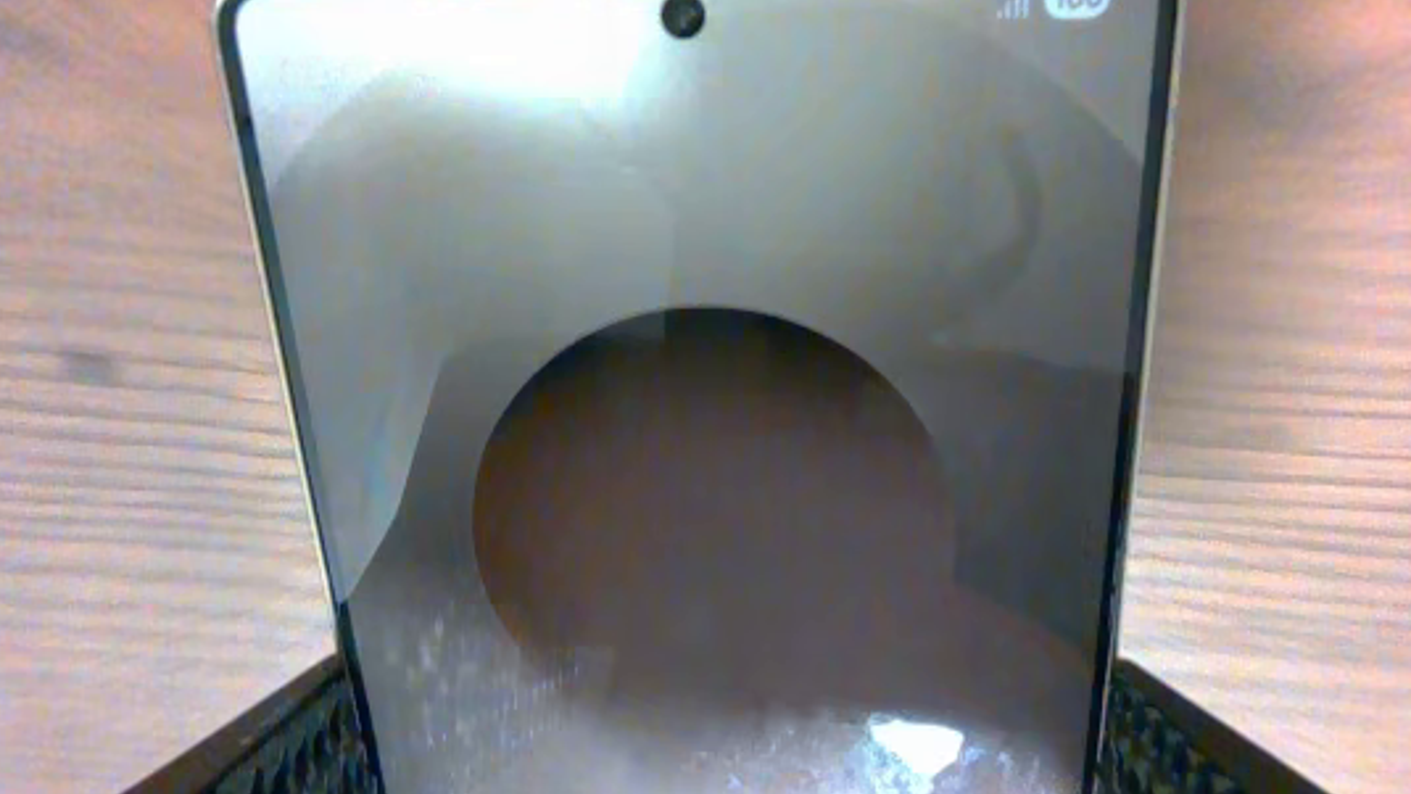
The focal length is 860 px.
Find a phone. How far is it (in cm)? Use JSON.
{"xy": [705, 201], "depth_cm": 6.6}
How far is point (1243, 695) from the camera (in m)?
0.131
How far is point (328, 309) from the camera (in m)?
0.070
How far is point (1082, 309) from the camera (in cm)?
6.8
